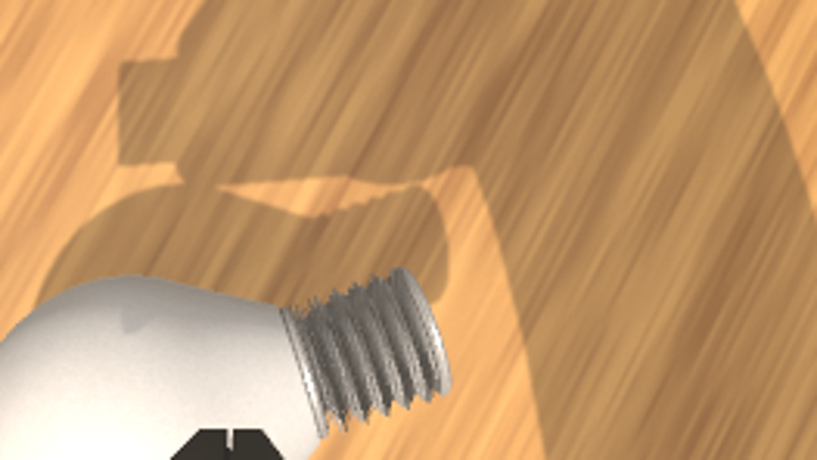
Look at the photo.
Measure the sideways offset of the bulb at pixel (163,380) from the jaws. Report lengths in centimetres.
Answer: left: 1.3 centimetres
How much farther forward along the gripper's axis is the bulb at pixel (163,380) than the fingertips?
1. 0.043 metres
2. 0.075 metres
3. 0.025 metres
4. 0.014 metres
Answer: 3.
